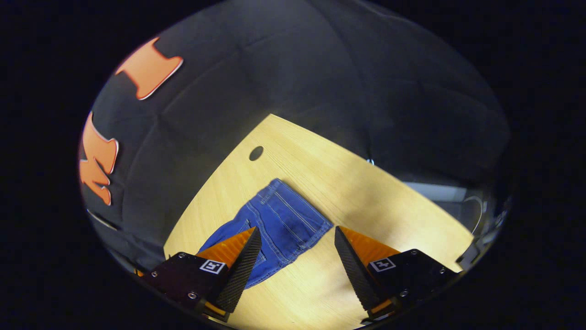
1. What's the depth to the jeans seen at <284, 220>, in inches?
10.4in
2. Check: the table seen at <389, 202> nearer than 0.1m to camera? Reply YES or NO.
NO
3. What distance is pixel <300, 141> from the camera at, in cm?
37.0cm
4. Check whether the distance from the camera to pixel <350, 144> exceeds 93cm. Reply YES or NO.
NO
